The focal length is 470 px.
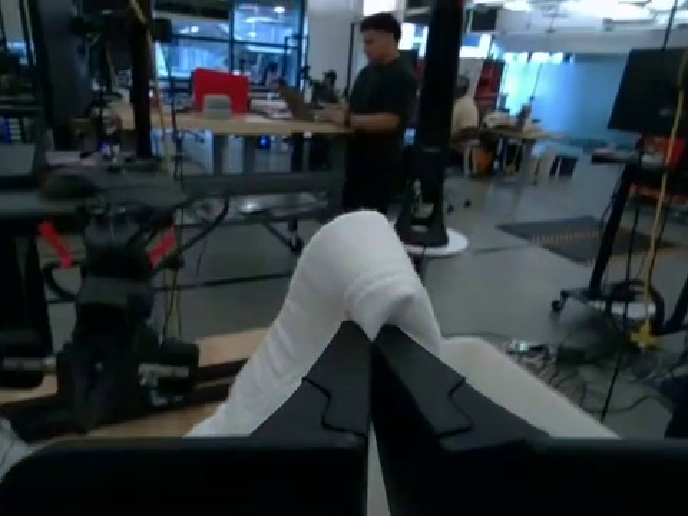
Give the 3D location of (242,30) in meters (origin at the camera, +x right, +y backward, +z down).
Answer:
(-0.926, -4.213, -2.073)

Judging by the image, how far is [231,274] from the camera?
113.01 inches

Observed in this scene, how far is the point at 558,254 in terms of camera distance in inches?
153.86

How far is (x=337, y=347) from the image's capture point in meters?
0.088

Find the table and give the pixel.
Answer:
(277, 125)

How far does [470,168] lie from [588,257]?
2.030m

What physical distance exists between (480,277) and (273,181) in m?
1.630

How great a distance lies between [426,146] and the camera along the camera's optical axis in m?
1.800

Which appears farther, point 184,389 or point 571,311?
point 571,311

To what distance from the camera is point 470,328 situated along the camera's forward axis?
2.674 metres

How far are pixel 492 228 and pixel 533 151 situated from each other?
1425mm

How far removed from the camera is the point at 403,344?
0.296 feet

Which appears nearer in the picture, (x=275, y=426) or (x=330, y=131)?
(x=275, y=426)

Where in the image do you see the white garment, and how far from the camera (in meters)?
[354, 280], 0.111 meters

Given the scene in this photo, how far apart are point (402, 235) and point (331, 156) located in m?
0.989

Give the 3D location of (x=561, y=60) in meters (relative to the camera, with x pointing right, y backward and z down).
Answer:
(2.262, -4.934, -2.058)

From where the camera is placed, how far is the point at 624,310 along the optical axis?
2532mm

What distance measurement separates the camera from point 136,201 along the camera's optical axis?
95.7 cm

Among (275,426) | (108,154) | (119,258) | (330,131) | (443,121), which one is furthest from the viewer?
(330,131)
